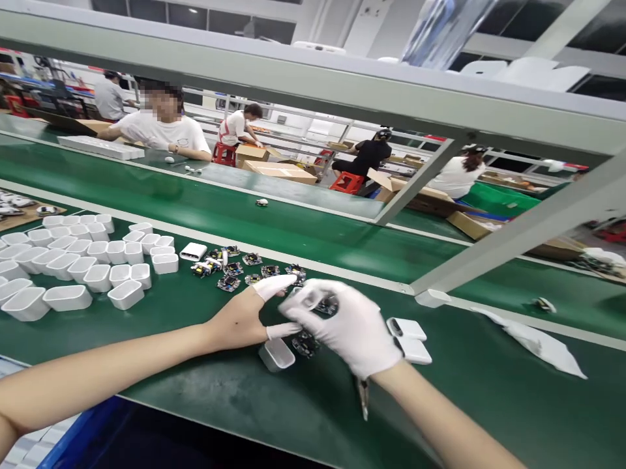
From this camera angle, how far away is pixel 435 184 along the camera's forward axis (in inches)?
137.75

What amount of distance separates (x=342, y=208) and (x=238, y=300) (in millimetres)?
810

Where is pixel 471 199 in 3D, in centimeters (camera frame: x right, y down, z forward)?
(235.4, -72.3, 402.8)

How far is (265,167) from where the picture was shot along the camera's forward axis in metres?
1.589

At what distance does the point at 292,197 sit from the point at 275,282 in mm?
714

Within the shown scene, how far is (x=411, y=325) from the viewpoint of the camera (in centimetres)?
43.7

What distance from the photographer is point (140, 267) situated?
0.960ft

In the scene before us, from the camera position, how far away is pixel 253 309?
245 mm

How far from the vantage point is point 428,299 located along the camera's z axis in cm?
54.6

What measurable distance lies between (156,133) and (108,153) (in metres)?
0.390

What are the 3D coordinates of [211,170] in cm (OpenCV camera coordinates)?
(-51.3, -43.3, 96.2)

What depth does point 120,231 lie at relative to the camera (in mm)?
405

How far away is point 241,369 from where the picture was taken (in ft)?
0.871

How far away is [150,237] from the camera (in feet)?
1.176

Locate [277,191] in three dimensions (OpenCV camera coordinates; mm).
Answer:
(-164, -259, 927)
